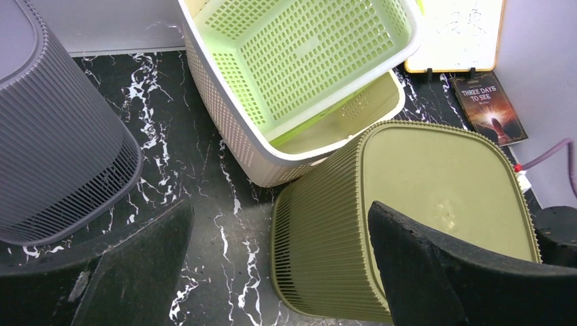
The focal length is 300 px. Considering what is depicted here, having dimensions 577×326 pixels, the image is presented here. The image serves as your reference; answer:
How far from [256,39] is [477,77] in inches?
24.74

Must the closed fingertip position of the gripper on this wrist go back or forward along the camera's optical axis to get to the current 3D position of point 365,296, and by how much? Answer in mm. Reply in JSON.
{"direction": "forward", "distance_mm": 118}

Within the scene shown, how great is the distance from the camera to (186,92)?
1.961 feet

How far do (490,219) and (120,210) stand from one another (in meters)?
0.525

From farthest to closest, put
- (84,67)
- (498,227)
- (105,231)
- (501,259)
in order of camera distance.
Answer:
(84,67)
(105,231)
(498,227)
(501,259)

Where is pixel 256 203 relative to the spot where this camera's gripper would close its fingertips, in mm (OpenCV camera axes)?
(-49, 52, 404)

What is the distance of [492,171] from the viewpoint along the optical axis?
320 mm

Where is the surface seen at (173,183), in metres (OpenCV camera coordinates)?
(-0.197, 0.032, 0.530)

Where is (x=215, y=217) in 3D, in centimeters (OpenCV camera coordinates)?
(-12.2, 9.3, 52.7)

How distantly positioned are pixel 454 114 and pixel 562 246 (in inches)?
19.10

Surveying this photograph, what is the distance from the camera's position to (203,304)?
47.6cm

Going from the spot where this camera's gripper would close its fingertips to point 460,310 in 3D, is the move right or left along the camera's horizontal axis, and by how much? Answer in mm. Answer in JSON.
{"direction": "right", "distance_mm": 47}

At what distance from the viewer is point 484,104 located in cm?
77.7

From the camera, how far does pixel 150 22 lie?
57.1 centimetres

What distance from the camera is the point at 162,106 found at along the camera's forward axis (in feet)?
1.886

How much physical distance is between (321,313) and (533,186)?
0.691 metres

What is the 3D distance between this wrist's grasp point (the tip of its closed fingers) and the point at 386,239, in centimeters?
5.4

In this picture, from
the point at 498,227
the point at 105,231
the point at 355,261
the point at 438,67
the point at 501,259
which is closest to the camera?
the point at 501,259

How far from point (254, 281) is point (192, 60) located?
1.323ft

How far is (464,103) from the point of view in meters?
0.766

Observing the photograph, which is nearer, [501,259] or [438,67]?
[501,259]

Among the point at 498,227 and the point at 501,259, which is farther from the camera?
the point at 498,227

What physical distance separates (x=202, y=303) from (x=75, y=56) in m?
0.525

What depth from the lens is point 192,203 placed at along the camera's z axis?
526 millimetres

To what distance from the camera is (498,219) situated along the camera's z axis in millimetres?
301

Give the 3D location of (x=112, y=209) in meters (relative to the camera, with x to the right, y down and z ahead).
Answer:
(-0.288, 0.074, 0.493)

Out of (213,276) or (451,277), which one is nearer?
(451,277)
